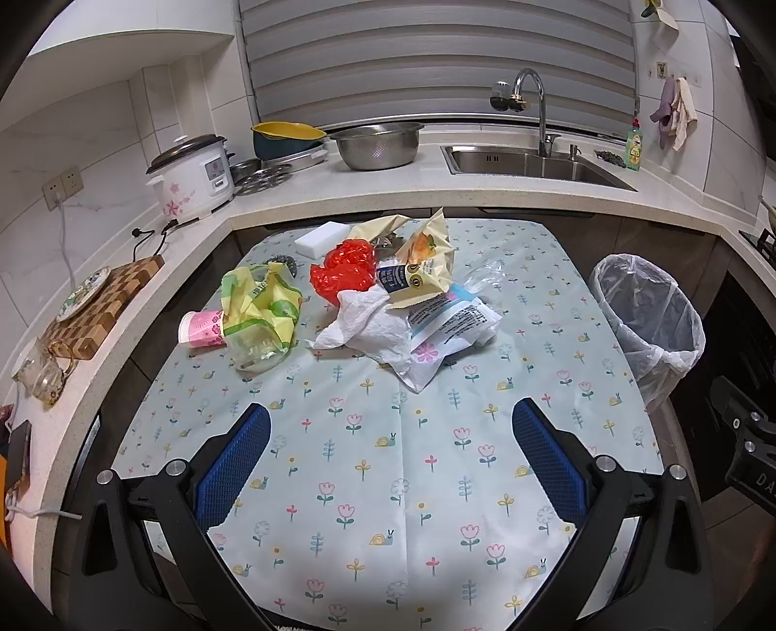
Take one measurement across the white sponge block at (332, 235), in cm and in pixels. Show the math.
Physical span ≈ 11.8 cm
Opposite edges: (300, 254), (351, 224)
Span in pixels = sqrt((351 - 300)^2 + (254 - 224)^2) = 59 px
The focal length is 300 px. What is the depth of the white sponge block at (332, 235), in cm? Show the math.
Depth = focal length * physical span / span in pixels = 300 * 11.8 / 59 = 60.0 cm
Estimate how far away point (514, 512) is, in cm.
19.7
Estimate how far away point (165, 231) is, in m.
0.64
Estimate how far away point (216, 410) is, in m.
0.32
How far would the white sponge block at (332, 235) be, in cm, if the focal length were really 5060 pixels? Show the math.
Depth = focal length * physical span / span in pixels = 5060 * 11.8 / 59 = 1012.0 cm
